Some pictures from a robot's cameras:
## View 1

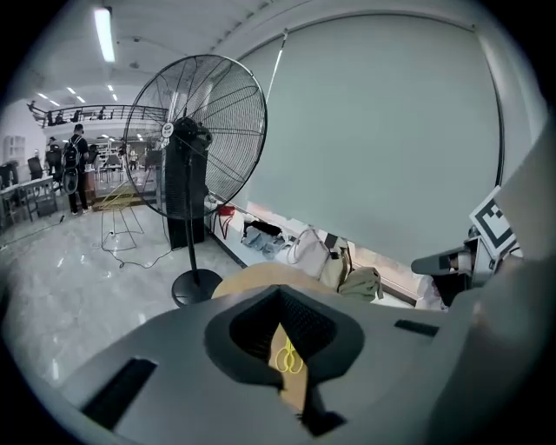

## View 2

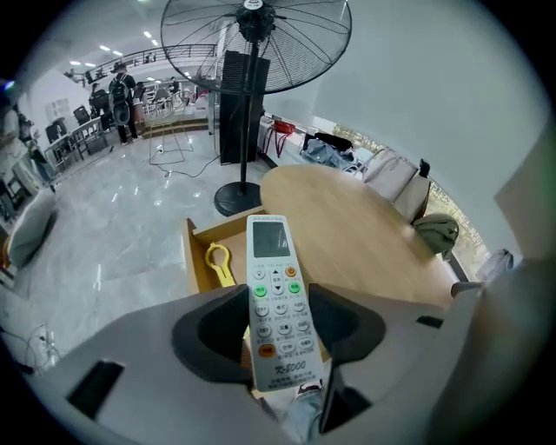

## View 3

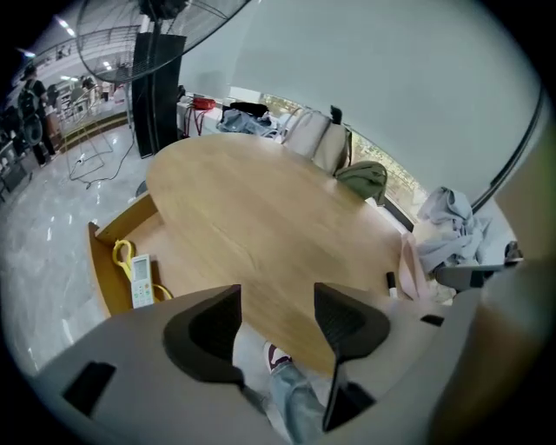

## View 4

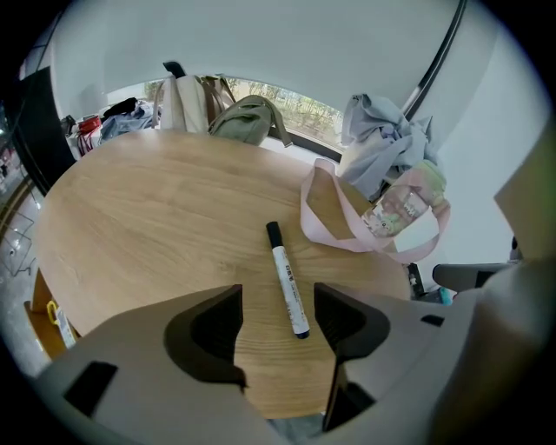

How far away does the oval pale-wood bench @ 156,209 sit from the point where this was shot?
0.154 metres
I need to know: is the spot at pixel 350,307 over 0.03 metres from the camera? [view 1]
Yes
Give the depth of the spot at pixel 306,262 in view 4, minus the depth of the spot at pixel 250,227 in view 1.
-0.847 metres
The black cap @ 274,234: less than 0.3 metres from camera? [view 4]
Yes
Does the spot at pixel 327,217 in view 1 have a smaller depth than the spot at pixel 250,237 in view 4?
No
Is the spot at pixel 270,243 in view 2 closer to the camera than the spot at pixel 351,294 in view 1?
Yes
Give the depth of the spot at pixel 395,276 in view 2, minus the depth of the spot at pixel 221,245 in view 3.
0.041 metres
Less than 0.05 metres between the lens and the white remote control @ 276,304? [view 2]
No
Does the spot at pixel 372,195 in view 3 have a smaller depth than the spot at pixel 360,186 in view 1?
Yes
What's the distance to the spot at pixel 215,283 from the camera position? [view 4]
0.128 metres
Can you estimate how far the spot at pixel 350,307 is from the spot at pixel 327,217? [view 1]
0.817 metres
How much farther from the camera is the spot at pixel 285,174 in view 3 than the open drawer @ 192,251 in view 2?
0.118 metres
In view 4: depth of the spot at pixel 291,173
0.303 metres
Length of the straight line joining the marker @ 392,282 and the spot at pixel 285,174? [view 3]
0.372 metres
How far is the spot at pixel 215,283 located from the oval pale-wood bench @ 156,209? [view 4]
0.145 metres
